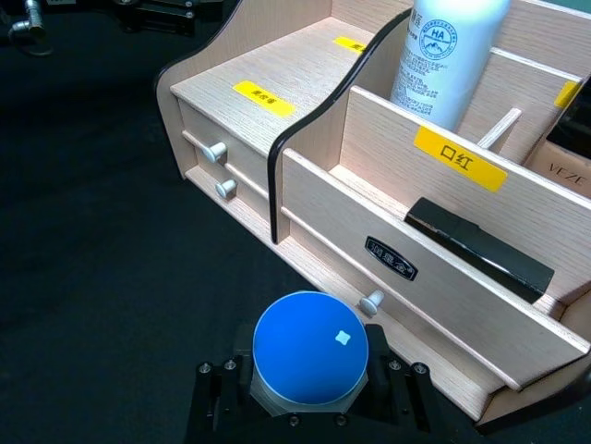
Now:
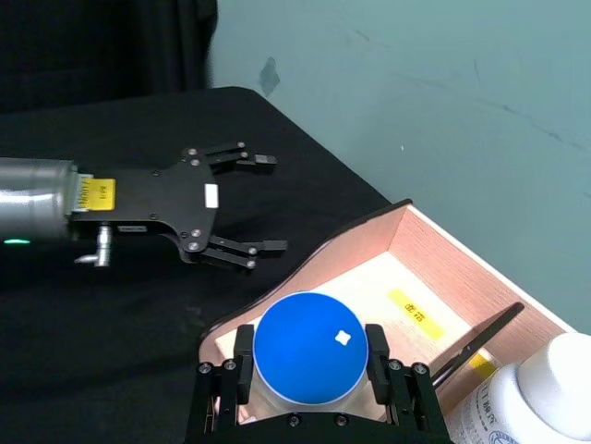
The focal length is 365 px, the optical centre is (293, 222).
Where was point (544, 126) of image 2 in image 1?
out of view
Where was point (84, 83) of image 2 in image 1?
out of view
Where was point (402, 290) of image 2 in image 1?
[347, 38]
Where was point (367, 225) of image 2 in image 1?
out of view
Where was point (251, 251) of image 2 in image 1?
[188, 4]
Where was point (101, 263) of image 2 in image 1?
[34, 25]
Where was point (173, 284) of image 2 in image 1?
[133, 110]
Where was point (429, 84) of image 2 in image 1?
out of view
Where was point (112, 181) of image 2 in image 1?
out of view
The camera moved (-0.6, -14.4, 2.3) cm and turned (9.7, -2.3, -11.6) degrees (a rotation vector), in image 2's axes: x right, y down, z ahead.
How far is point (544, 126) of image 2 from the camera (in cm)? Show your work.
Match in image 1: out of view, so can't triangulate
Depth ≈ 34.2 cm
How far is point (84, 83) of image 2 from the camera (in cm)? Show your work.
Match in image 1: out of view, so can't triangulate
Depth ≈ 77.7 cm
